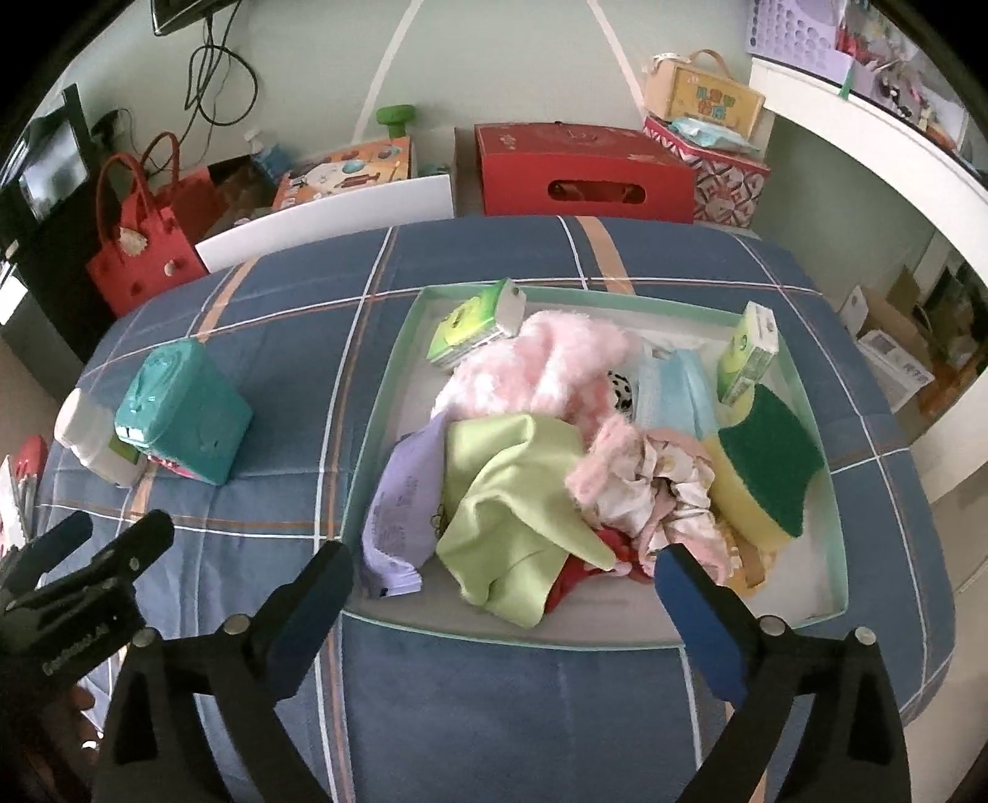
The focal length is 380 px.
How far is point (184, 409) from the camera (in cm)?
17.7
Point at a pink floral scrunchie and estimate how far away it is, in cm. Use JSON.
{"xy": [649, 488], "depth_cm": 16.2}
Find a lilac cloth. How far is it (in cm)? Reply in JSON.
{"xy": [402, 507], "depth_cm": 17.4}
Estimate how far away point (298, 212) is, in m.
0.388
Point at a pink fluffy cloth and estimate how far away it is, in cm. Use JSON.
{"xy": [544, 371], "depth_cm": 18.4}
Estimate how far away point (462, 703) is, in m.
0.156
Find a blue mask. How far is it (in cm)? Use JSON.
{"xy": [674, 396], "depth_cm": 21.2}
